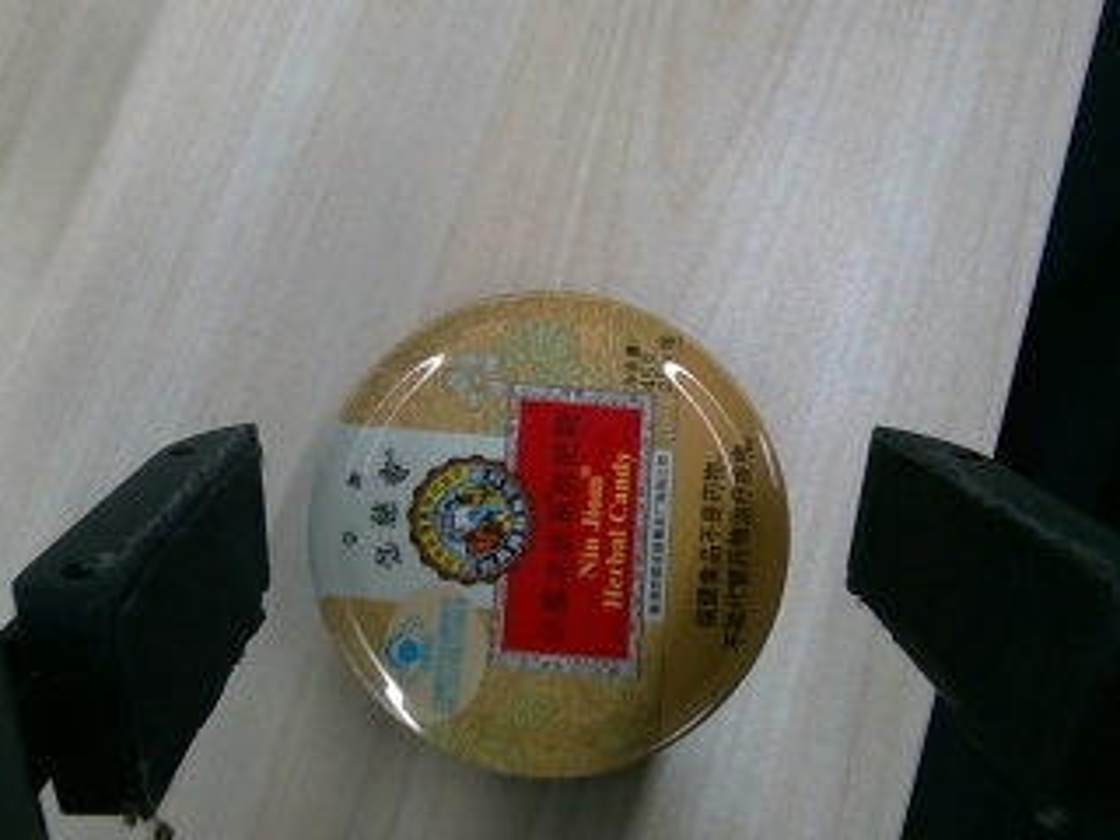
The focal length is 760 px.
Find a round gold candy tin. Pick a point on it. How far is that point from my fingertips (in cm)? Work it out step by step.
Where the fingertips would meet: pixel (558, 470), depth ≈ 11.4 cm
Round gold candy tin: pixel (551, 498), depth ≈ 11.0 cm
Forward = object depth - fingertip depth = 11.0 - 11.4 = -0.4 cm
Right of the fingertips ≈ -0.1 cm
Down from the fingertips ≈ 0.4 cm
Straight-line distance = √(forward² + right² + down²) = √((-0.4)² + (-0.1)² + 0.4²) = 0.6 cm
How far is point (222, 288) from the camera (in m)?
0.14
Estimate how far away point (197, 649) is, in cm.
7.6
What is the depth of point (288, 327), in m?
0.14
